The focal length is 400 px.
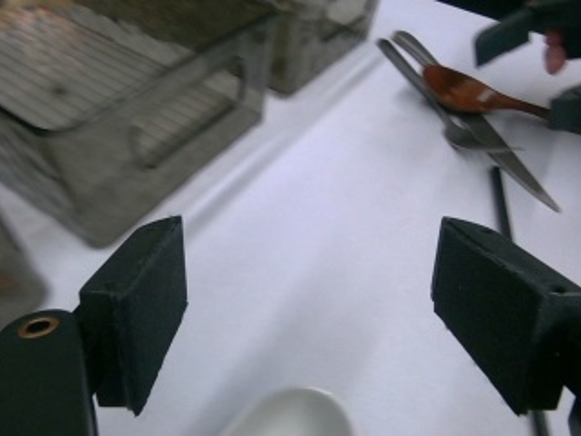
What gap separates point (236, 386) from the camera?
168 mm

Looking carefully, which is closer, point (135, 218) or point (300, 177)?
point (135, 218)

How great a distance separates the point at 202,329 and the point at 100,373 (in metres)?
0.12

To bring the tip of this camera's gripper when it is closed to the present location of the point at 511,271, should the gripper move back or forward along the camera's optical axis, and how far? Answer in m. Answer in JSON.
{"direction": "back", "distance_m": 0.041}

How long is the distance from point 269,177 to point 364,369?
0.410ft

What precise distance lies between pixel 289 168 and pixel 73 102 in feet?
0.52

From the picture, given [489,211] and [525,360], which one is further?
[489,211]

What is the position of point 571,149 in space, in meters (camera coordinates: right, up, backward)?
(0.213, 0.052, -0.306)

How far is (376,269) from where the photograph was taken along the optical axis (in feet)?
0.71

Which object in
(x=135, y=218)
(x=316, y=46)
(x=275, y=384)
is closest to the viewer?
(x=275, y=384)

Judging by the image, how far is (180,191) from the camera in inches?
9.05

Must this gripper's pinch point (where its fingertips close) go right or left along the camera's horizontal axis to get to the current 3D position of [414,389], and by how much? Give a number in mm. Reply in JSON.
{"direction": "right", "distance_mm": 50}

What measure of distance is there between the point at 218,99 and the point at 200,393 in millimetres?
150

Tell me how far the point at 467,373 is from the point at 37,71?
339mm

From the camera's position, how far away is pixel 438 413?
0.17 meters

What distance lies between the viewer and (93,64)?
0.30 meters

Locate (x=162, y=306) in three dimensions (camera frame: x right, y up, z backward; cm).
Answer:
(-2.7, -1.8, -8.2)

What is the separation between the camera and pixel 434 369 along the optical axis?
18.5 cm

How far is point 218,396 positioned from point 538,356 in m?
0.13

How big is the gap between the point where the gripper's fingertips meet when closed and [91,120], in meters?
0.10

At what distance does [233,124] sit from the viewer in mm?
245

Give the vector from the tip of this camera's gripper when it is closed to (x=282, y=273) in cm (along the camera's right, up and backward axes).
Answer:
(-1.0, -2.1, -9.2)

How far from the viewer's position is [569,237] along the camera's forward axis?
249 millimetres

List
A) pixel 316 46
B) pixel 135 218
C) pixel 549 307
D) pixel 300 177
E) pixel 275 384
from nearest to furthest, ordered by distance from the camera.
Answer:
pixel 549 307
pixel 275 384
pixel 135 218
pixel 300 177
pixel 316 46

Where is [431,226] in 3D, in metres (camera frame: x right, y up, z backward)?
(0.085, -0.005, -0.241)

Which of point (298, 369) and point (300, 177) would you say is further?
point (300, 177)

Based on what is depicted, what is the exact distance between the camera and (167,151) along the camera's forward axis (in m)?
0.20
